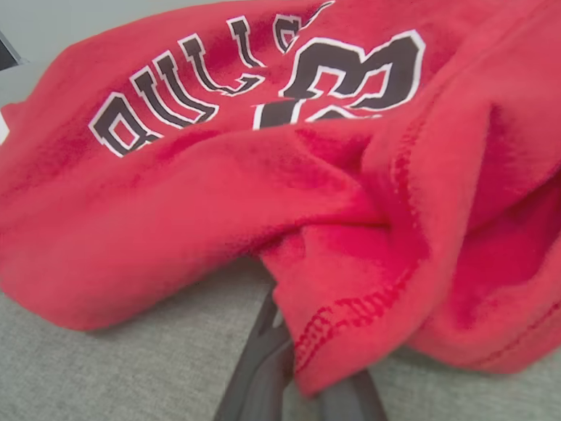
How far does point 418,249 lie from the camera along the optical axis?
0.257ft

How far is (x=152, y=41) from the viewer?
205 millimetres

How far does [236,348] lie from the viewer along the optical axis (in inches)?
3.88

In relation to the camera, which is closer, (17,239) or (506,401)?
(506,401)

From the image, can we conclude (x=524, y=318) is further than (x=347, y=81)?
No

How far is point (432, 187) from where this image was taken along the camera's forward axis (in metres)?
0.077

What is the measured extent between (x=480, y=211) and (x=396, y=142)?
35 mm

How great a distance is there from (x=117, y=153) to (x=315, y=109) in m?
0.099

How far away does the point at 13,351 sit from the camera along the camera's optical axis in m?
0.122

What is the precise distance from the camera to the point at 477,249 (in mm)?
95

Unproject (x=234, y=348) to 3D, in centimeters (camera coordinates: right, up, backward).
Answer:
(-1.3, -3.9, -9.9)

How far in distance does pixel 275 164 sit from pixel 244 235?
0.077 feet

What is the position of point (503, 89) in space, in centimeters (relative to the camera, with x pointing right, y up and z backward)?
(5.5, 3.0, -8.8)

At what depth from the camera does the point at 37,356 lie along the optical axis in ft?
0.386

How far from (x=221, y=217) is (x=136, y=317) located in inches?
1.88

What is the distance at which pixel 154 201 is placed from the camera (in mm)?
117
